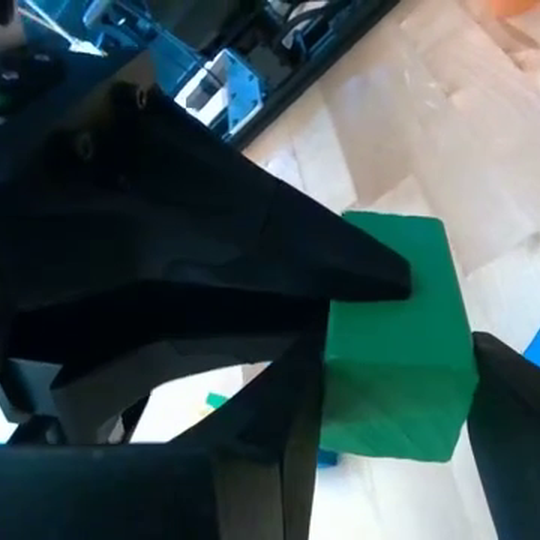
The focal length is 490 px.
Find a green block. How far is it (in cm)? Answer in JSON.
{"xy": [401, 368], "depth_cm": 8.9}
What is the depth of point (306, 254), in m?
0.099
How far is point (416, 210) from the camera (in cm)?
32.6
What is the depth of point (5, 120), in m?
0.078
